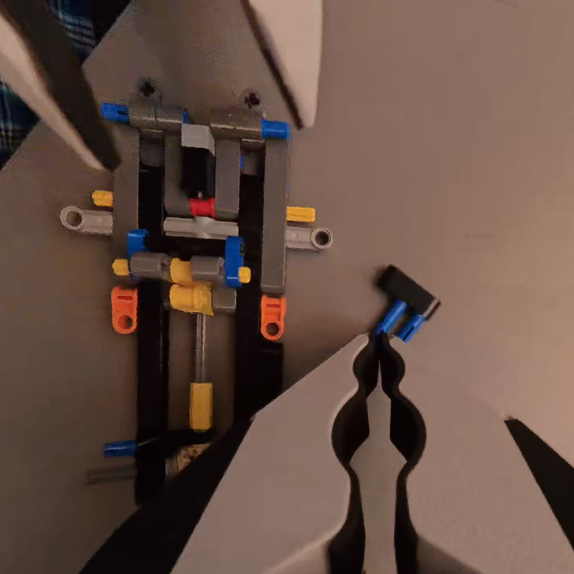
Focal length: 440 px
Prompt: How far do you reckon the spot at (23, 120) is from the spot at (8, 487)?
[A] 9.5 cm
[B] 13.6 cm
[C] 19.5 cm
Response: B

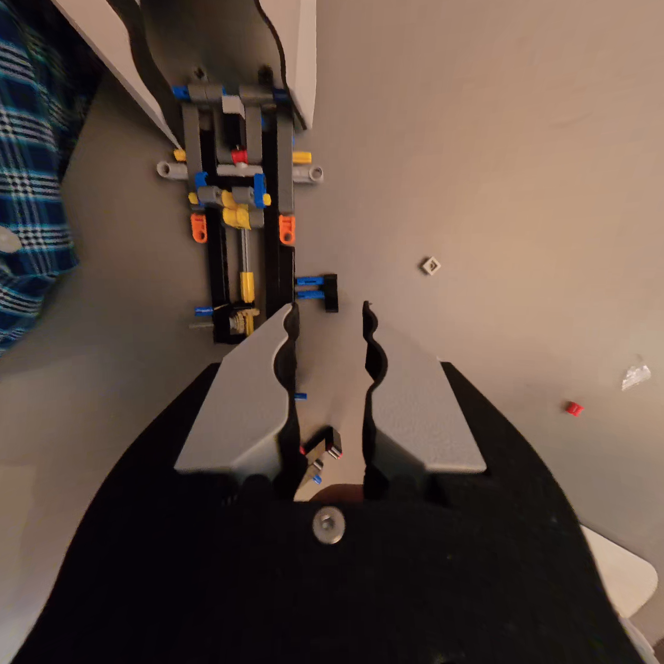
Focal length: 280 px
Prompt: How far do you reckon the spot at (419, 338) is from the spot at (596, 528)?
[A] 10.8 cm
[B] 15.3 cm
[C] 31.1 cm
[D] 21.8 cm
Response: D

